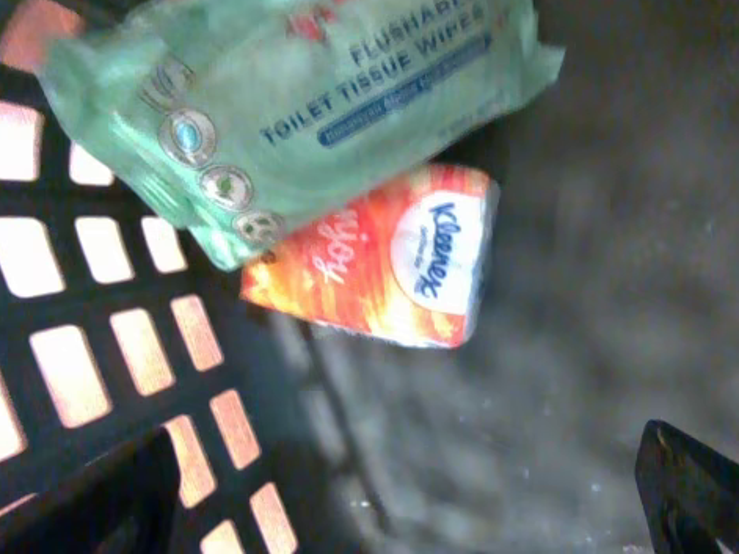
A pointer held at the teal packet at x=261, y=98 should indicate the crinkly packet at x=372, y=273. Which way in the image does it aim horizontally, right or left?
right

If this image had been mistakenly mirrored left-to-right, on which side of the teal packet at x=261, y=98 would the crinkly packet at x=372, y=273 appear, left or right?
left

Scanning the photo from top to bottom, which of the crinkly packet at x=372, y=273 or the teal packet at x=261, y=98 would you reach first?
the teal packet

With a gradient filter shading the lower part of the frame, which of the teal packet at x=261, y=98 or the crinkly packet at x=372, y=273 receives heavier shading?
the crinkly packet

